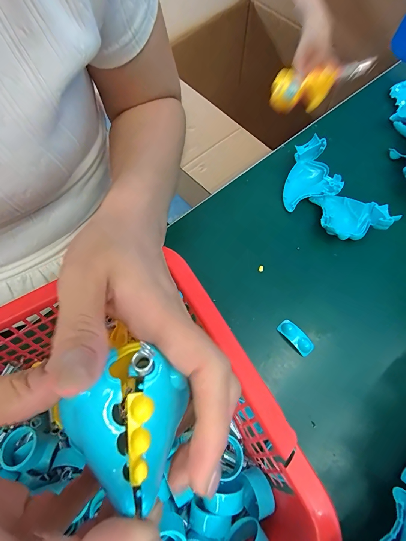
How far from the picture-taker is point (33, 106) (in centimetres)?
15.1

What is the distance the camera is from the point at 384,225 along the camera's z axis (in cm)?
26.5

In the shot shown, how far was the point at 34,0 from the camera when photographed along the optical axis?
0.13m

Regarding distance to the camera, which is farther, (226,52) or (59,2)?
(226,52)

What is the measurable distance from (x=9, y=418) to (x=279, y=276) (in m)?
0.23

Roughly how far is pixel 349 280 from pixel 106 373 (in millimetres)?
251

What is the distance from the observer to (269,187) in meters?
0.31

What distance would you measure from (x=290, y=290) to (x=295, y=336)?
0.167 feet

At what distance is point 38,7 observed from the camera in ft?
0.43

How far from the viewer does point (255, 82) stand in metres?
0.89

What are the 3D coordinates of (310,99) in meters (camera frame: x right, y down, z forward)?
(0.238, -0.377, 0.637)

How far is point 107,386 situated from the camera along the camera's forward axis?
0.11 m

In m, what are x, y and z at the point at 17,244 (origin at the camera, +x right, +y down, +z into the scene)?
(-0.176, -0.025, 0.273)

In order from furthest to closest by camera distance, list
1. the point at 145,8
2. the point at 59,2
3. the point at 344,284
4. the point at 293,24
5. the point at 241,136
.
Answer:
the point at 293,24 → the point at 241,136 → the point at 344,284 → the point at 145,8 → the point at 59,2

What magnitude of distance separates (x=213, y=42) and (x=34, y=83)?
98.4 centimetres

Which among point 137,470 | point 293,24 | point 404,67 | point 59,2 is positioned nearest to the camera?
point 137,470

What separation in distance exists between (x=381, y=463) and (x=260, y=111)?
0.97 m

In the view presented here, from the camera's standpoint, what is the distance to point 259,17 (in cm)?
78.4

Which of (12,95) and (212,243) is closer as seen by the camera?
(12,95)

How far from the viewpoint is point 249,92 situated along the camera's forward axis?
922mm

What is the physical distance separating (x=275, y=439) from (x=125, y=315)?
0.11 meters

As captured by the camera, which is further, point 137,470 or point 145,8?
point 145,8

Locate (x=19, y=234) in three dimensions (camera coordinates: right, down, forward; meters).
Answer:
(-0.171, -0.034, 0.270)
